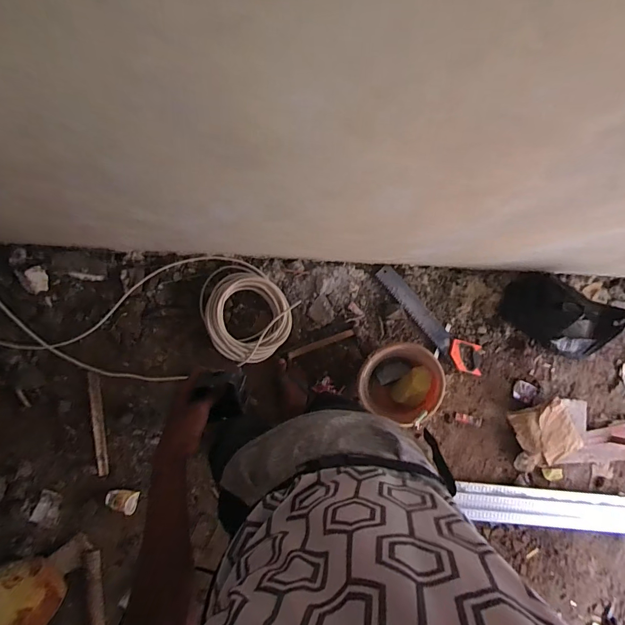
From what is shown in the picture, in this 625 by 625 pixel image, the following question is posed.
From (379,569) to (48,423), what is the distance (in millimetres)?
1307

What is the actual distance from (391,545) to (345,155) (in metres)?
0.457

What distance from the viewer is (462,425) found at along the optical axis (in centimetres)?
156.2

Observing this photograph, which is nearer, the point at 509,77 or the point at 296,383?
the point at 509,77

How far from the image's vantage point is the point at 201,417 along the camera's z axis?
54.9cm

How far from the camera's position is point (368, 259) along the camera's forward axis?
123.2 cm

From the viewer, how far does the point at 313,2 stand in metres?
0.279

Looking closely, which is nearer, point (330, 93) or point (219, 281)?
point (330, 93)

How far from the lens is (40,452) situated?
121.0 centimetres

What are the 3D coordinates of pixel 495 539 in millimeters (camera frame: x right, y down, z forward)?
(723, 900, 1519)

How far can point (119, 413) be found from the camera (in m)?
1.284

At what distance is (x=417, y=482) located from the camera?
0.461 m

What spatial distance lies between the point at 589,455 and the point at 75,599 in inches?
78.97

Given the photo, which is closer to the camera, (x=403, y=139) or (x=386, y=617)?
(x=386, y=617)

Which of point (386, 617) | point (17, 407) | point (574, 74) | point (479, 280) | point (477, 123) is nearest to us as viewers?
point (386, 617)

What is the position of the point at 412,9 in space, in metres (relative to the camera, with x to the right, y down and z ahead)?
(0.073, -0.221, 0.280)

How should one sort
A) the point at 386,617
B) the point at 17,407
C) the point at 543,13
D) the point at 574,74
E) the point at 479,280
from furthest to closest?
the point at 479,280 > the point at 17,407 > the point at 574,74 > the point at 543,13 > the point at 386,617

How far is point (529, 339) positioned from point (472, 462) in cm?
54.8

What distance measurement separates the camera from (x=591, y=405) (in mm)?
1622

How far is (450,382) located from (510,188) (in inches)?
41.45

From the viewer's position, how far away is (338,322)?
1.440 meters

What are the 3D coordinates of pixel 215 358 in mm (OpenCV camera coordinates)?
(-345, 164, 1365)

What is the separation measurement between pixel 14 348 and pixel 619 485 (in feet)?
7.857
